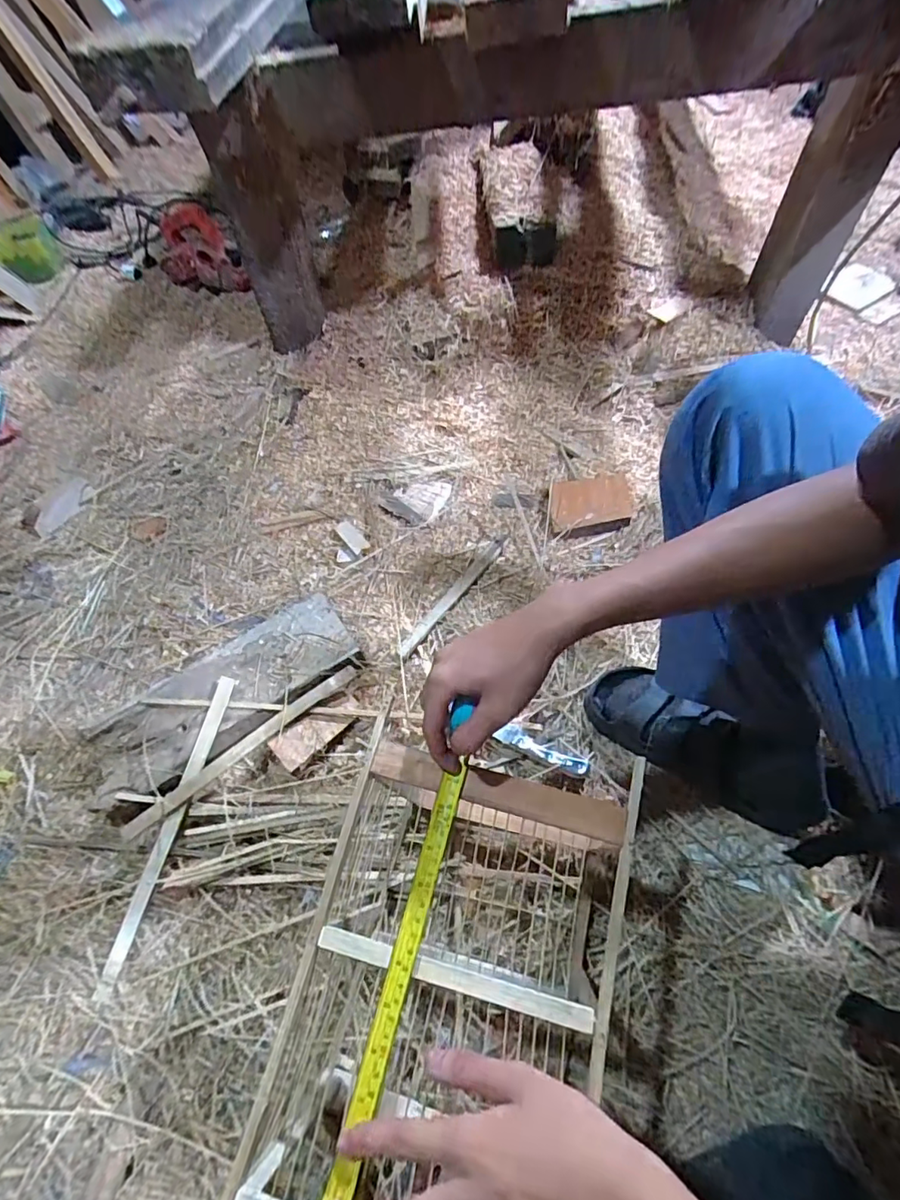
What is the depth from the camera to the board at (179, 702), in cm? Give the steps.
Edge pixels: (92, 804), (352, 633)
Actual size parallel to the image plane: about 42.9 cm
Apparent size = sqrt((352 - 92)^2 + (804 - 633)^2) = 311 px
Focal length: about 520 px
Distance from the camera = focal length * actual size / apparent size = 520 * 42.9 / 311 = 71.7 cm
